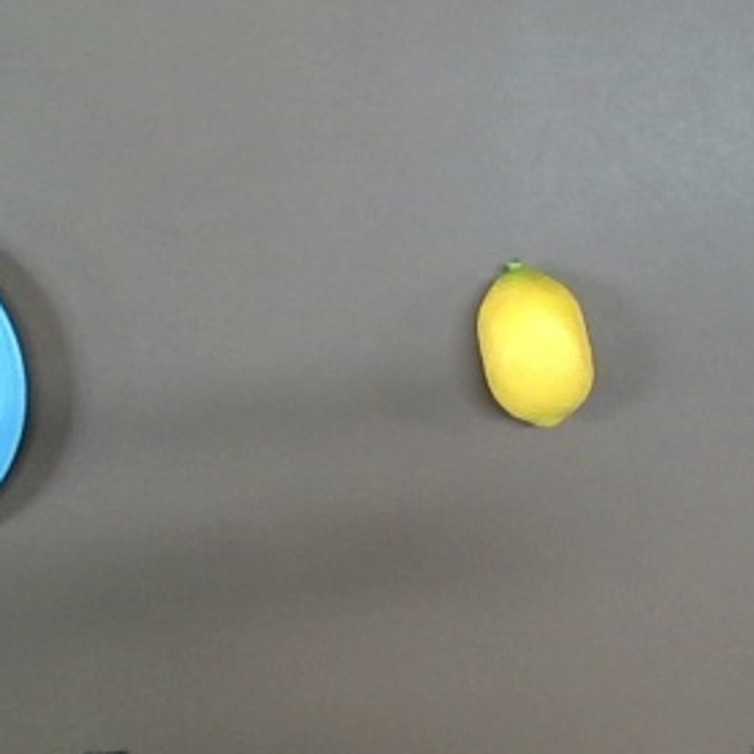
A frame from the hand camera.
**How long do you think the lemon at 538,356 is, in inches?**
It's 3.5 inches long.

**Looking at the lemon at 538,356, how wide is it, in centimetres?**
5.7 centimetres or so.

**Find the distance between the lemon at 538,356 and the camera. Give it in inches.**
Close to 21.5 inches.

